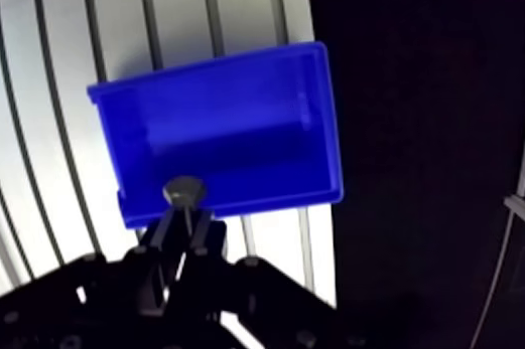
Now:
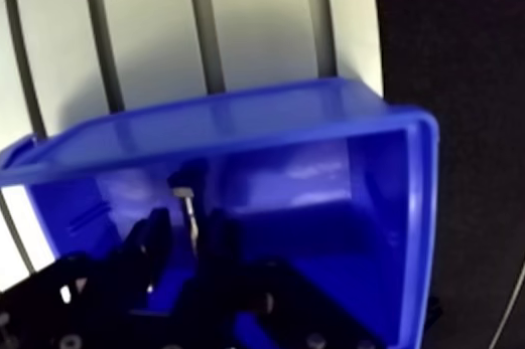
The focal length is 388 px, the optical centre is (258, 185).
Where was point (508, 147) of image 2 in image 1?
[473, 148]
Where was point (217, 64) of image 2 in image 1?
[219, 40]
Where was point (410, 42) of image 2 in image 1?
[377, 54]
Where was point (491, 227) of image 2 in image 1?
[462, 224]
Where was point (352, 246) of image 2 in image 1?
[303, 150]
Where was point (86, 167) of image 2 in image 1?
[159, 72]
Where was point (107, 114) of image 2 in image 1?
[151, 71]
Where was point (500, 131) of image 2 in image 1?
[465, 133]
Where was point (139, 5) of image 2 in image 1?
[175, 5]
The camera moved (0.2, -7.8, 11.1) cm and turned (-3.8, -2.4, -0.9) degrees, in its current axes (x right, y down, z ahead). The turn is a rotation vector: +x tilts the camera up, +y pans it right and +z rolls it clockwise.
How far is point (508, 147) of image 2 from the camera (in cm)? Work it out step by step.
Same point in image 1: (473, 148)
Lens distortion: too large to triangulate
Estimated depth ≈ 111.7 cm
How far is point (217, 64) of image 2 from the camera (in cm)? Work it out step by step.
Same point in image 1: (219, 40)
Lens distortion: too large to triangulate
Estimated depth ≈ 16.8 cm
